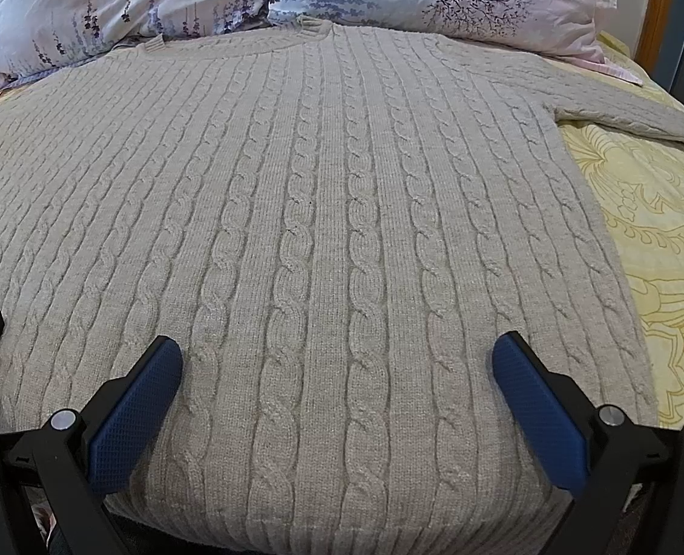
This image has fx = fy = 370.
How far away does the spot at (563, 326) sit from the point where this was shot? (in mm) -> 114 millimeters
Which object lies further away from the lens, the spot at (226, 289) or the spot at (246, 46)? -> the spot at (246, 46)
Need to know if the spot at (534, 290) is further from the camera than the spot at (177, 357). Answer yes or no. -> yes
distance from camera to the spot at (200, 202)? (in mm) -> 153 millimeters
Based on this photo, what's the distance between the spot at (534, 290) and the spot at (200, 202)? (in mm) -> 141 millimeters
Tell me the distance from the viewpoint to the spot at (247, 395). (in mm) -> 102 millimeters
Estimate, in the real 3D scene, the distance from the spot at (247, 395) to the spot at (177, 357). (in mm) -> 24 millimeters
